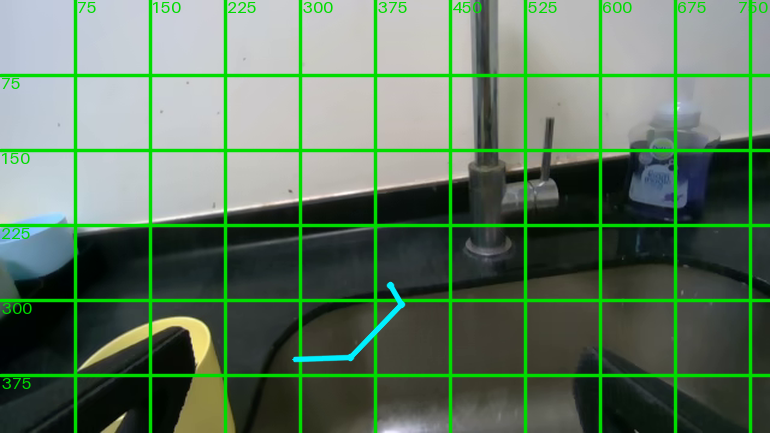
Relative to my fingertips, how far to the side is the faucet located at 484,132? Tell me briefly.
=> 91 mm right, roughly.
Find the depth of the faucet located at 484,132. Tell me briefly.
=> I'd estimate 379 mm.
